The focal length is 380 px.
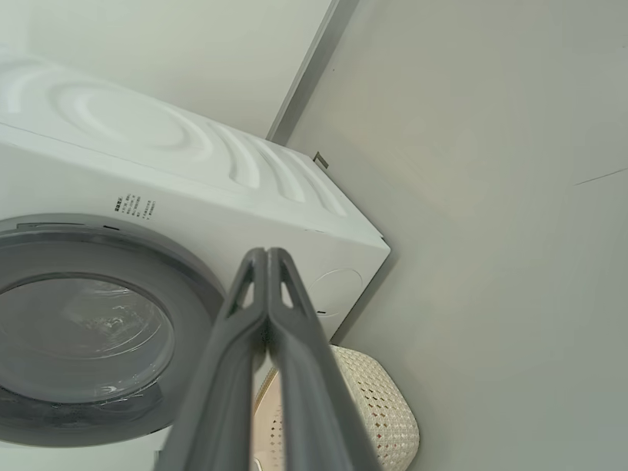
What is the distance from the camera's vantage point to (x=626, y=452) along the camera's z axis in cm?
38.4

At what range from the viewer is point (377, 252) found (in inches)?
23.66

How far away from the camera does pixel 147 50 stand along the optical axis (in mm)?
816

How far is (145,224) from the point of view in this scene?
1.387 ft

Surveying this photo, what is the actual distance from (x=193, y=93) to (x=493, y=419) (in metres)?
0.87

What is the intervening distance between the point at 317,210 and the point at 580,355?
341 millimetres

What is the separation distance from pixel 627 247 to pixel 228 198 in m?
0.43

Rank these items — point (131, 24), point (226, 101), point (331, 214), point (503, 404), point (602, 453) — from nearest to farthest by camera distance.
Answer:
point (602, 453)
point (503, 404)
point (331, 214)
point (131, 24)
point (226, 101)

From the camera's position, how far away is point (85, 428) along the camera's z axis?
558 millimetres

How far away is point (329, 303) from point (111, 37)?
739mm

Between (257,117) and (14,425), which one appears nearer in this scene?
(14,425)

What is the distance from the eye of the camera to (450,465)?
20.27 inches

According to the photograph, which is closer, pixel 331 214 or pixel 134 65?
pixel 331 214

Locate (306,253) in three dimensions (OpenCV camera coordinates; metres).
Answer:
(-0.013, 0.025, 0.550)

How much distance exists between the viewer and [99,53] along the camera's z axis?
77.8cm

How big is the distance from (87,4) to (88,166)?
0.61 m

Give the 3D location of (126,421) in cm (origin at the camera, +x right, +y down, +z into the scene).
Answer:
(-30.8, 30.9, 59.6)

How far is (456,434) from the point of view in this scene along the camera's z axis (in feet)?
1.70

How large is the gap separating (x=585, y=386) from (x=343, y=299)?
31.2cm

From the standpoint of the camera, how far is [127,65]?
816 mm

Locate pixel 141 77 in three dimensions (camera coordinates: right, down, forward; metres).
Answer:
(-0.408, -0.375, 0.840)

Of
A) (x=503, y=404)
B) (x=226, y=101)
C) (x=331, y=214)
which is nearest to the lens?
(x=503, y=404)
